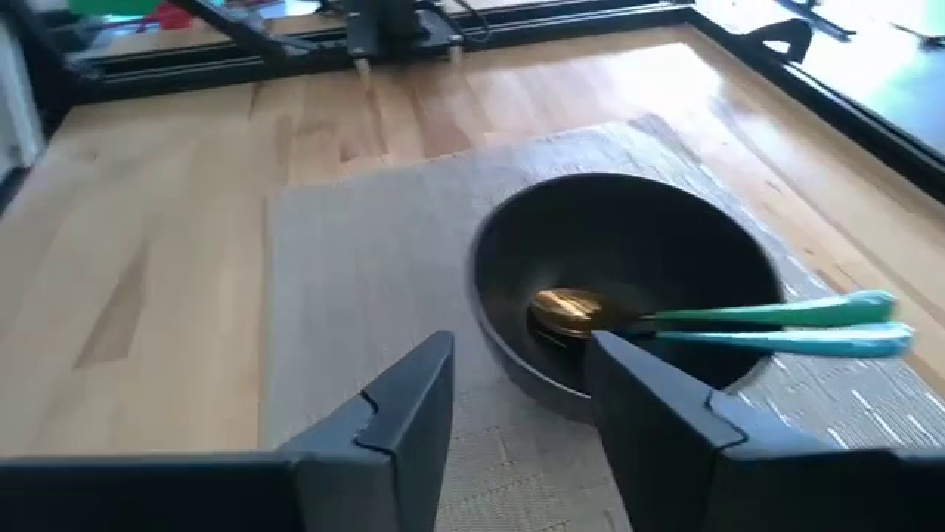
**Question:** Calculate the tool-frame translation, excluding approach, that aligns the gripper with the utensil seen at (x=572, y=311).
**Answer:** 4.0cm right; 6.3cm down

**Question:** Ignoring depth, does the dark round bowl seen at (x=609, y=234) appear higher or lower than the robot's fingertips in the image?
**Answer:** higher

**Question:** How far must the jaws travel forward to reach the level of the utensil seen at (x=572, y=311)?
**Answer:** 15.0cm

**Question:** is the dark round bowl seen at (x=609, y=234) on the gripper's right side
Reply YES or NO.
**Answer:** YES

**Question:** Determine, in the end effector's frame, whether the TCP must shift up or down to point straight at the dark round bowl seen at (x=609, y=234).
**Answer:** down

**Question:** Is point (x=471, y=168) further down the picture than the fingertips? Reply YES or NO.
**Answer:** NO

